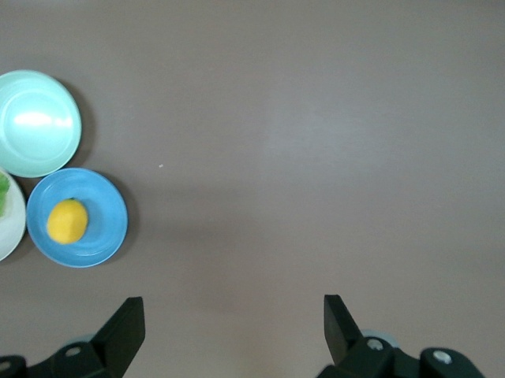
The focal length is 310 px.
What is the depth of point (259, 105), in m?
0.588
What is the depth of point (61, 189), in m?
0.601
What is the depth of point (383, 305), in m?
0.628
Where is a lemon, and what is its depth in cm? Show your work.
Pixel: (67, 220)
Opposite edges: (60, 242), (75, 199)
Span in the image = sqrt((75 - 60)^2 + (242 - 199)^2) = 46 px
Physical span: about 8.5 cm
Depth = focal length * physical span / span in the image = 310 * 8.5 / 46 = 57.3 cm
